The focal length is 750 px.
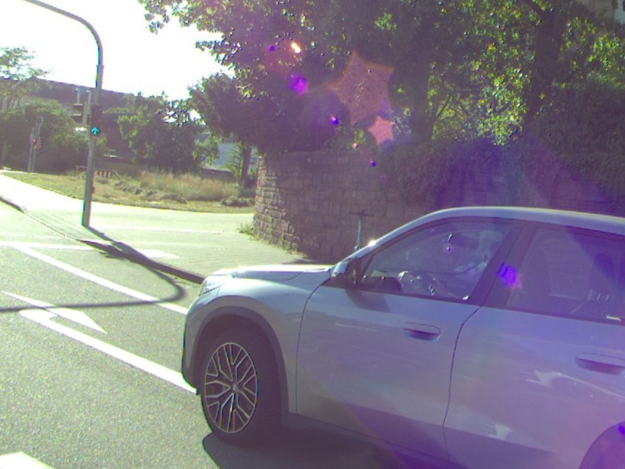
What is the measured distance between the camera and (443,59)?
15.4 m

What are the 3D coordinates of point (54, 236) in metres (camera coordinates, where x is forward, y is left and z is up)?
(18.03, 5.77, -0.03)

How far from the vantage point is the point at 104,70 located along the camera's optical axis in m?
21.1

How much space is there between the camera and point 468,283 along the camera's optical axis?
538 centimetres

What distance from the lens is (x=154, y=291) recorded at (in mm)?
11171

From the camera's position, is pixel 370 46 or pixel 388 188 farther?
pixel 370 46

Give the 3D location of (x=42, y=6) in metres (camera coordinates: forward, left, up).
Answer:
(19.55, 6.58, 5.45)

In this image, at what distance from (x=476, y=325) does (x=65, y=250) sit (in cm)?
1283

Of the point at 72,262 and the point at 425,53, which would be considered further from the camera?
the point at 425,53

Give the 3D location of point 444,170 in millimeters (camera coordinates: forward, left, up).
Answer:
(12933, -2325, 1076)

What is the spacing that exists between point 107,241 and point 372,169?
256 inches

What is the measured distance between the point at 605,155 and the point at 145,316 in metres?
6.67

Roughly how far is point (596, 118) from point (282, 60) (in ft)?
32.4

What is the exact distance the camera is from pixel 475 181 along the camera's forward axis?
12520 mm

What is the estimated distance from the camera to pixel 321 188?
17127 millimetres

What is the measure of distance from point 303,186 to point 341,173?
210cm

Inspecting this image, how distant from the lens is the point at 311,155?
1777 centimetres

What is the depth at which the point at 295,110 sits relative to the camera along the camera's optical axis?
1915 cm

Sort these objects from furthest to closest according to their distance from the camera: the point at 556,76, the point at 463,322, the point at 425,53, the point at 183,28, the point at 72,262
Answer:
the point at 183,28 > the point at 556,76 > the point at 425,53 > the point at 72,262 > the point at 463,322

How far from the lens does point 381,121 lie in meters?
16.6

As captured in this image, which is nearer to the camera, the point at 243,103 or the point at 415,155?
the point at 415,155

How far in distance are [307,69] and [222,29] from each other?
3.09 meters

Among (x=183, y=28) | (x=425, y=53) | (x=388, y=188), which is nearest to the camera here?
(x=388, y=188)
